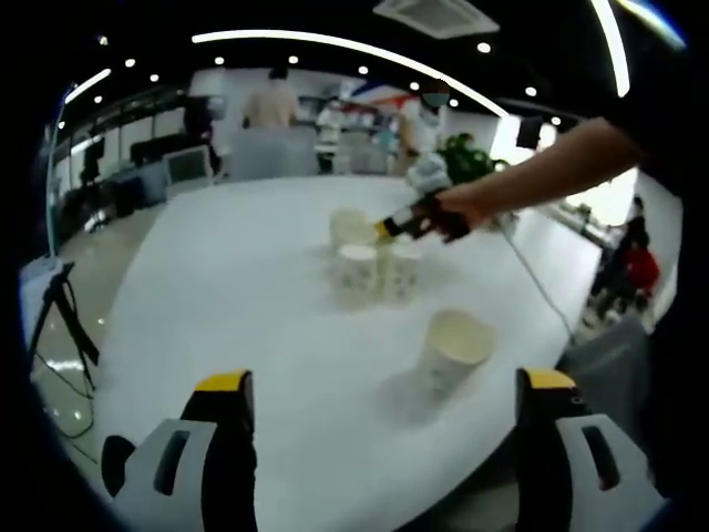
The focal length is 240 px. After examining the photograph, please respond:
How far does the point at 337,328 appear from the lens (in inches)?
12.16

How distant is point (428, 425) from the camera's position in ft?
0.69

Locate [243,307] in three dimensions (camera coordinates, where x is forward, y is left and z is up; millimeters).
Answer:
(304, 201, -51)

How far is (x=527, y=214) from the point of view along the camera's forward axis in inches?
54.32

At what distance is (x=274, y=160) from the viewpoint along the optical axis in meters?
0.95

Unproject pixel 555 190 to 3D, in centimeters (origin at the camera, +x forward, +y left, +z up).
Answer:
(26.8, -26.6, 12.5)

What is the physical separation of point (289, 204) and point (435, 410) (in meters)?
0.69

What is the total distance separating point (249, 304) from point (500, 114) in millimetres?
6485

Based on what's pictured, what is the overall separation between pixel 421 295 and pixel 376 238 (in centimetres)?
12.4

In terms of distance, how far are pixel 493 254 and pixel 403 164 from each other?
1169 millimetres

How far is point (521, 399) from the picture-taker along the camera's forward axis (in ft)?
0.27

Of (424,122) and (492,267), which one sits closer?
(492,267)

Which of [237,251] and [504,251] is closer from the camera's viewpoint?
[237,251]

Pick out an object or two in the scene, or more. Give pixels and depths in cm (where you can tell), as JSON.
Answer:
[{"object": "tripod", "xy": [74, 330]}, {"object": "green plant", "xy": [465, 161], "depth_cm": 70.6}, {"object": "white table", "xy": [211, 288], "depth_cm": 31.9}, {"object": "lone paper cup", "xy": [452, 353], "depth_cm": 19.3}, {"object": "thin cable", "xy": [530, 277]}]

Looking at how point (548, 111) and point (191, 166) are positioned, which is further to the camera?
point (548, 111)

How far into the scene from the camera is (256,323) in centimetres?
28.7

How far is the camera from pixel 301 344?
277mm

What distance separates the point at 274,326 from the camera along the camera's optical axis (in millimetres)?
289
